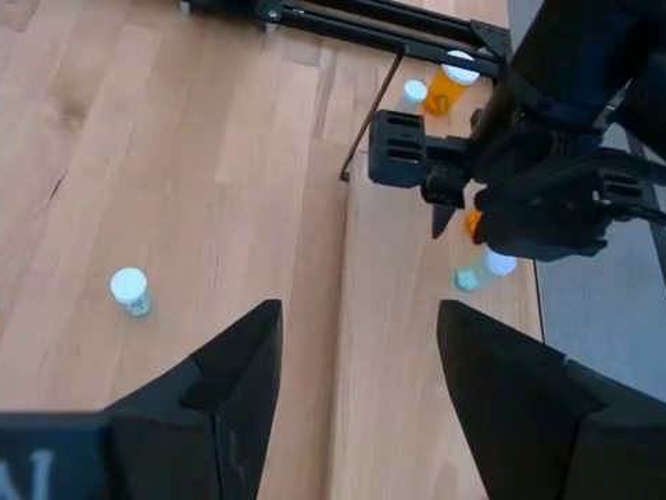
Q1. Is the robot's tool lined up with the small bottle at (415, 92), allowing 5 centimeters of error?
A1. No

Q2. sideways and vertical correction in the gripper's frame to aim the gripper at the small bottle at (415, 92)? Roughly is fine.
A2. Right 10 centimeters, then up 4 centimeters

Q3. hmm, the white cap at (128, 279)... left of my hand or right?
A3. Left

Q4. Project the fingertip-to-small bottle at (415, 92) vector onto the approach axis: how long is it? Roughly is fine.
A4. Approx. 43 centimeters

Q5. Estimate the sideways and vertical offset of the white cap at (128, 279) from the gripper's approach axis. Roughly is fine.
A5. Left 16 centimeters, then down 9 centimeters

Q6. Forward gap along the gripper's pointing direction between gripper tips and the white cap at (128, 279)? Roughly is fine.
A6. Approx. 22 centimeters

